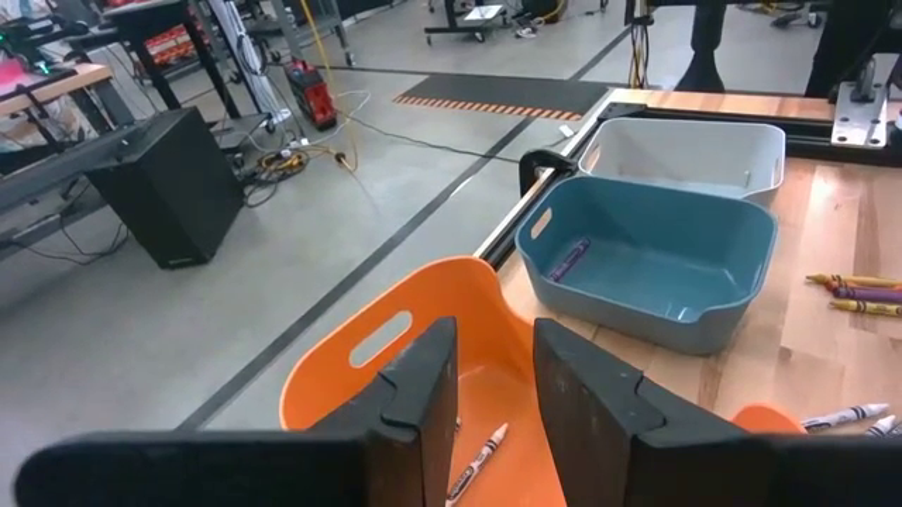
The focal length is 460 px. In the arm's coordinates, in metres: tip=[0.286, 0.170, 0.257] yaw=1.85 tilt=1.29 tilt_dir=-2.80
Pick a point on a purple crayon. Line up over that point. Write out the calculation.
Purple crayon: at (567, 259)
Going straight down, the gripper lands: below the image
Offset right in the image ≈ 0.067 m
Offset up in the image ≈ 0.325 m
Image right, in the arm's axes = (cos(yaw), sin(yaw)) = (cos(1.85), sin(1.85)) = (-0.276, 0.961)
Image up, in the arm's axes = (-sin(yaw), cos(yaw)) = (-0.961, -0.276)
Move = offset right × image right + offset up × image up = 0.067 × (-0.276, 0.961) + 0.325 × (-0.961, -0.276) = (-0.331, -0.025) m
Target = tip + move = (0.286, 0.170) + (-0.331, -0.025) = (-0.045, 0.145) m
Length of the move = √((-0.331)² + (-0.025)²) = 0.332 m
Already lined up (within 0.02 m)? 0.332 ≥ 0.02, so no
